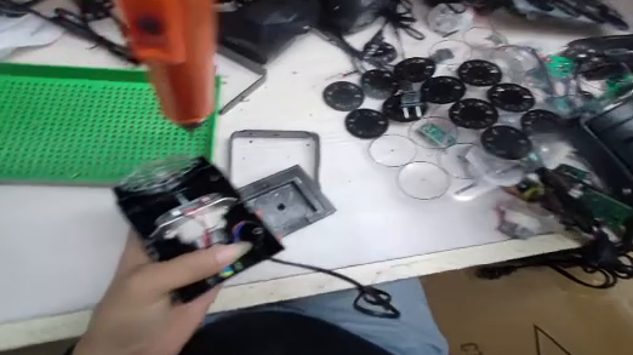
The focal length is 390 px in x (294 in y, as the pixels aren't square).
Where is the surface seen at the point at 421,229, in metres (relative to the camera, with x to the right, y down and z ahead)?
(0.096, 0.061, 0.385)

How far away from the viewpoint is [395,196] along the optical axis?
1.254ft

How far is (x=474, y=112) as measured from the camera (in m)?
0.40

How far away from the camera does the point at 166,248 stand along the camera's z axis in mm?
261

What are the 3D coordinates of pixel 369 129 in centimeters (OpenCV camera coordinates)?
(5.6, -6.9, 41.4)

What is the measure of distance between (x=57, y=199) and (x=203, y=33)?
0.27 m

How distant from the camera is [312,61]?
16.97 inches

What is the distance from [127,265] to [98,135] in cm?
18.0

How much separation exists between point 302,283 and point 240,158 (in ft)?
0.50

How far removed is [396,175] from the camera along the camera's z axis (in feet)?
1.28

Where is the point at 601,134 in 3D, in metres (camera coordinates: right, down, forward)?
(0.182, -0.038, 0.257)

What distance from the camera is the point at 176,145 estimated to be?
36.9cm

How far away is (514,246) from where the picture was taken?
0.40 meters

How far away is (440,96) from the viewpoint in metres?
0.42

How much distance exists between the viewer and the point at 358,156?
398mm
